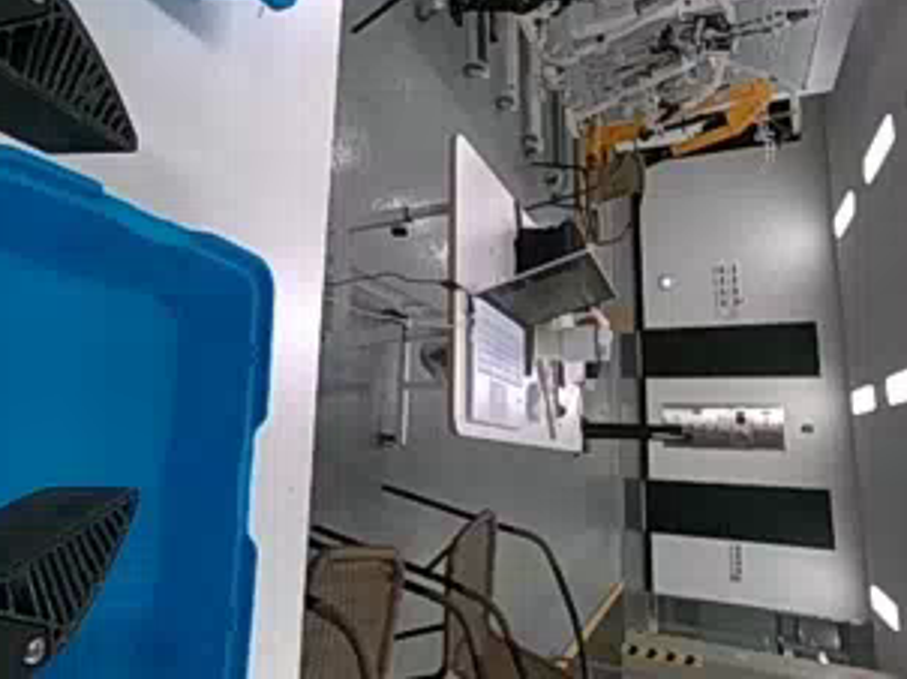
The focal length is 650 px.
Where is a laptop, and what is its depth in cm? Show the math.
Position in the image: (557, 289)
Endpoints: (469, 406), (575, 253)
Size in pixels = √((575 - 469)² + (406 - 253)²) = 186 px
Actual size ≈ 34.5 cm
Depth = focal length · actual size / size in pixels = 650 · 34.5 / 186 = 120.6 cm
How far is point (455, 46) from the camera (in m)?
3.388
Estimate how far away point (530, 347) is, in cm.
161.4
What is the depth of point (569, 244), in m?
1.532
